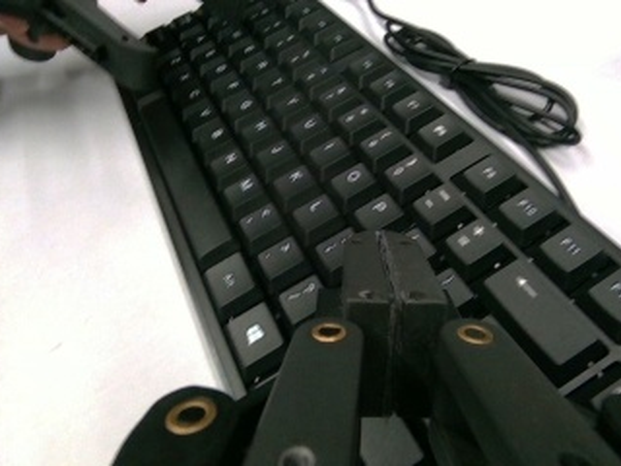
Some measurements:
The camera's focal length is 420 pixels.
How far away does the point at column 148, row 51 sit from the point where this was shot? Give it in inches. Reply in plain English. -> The camera sees the point at column 148, row 51 at a depth of 7.3 in.
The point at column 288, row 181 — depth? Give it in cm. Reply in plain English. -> From the viewpoint of this photo, the point at column 288, row 181 is 17.0 cm away.
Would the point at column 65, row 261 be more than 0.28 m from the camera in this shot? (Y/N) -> N
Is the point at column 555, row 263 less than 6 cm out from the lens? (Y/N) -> N
